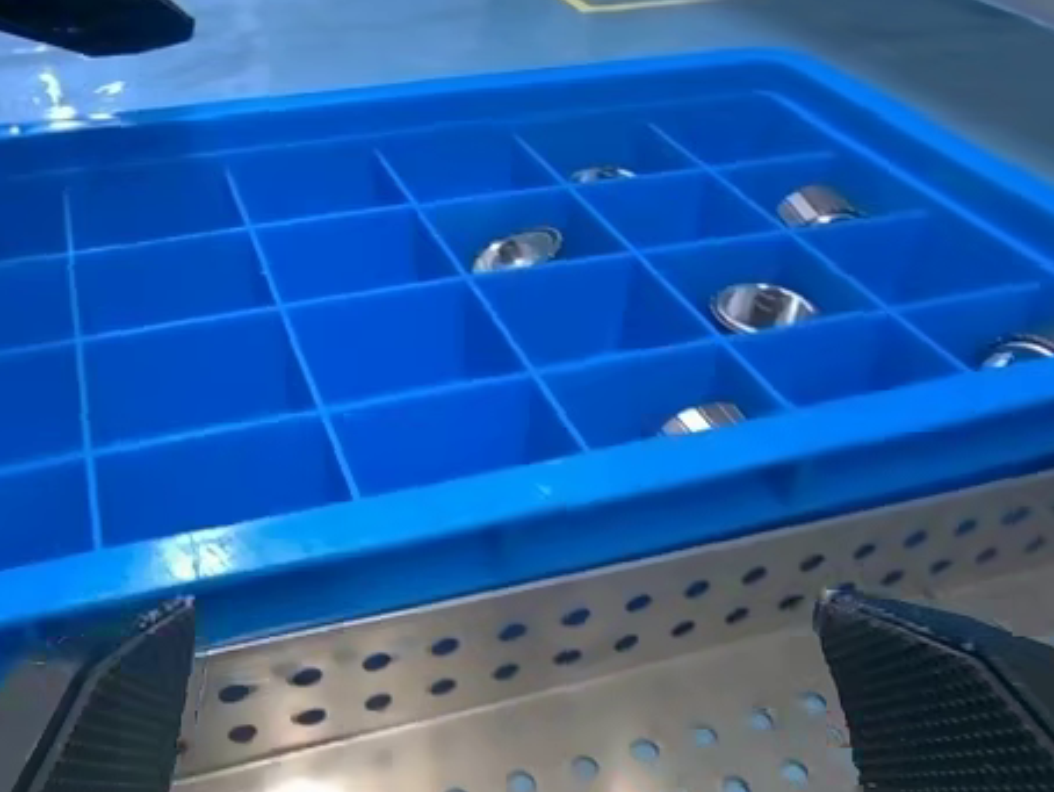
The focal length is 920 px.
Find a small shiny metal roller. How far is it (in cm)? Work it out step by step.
Position in the image: (528, 247)
Opposite edges: (474, 259), (561, 241)
Apparent span = √((561 - 474)² + (259 - 241)²) = 89 px
True span ≈ 3.0 cm
Depth = focal length · true span / apparent span = 920 · 3.0 / 89 = 31.0 cm
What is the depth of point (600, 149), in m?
0.38
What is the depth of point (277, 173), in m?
0.36
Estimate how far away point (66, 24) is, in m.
0.27
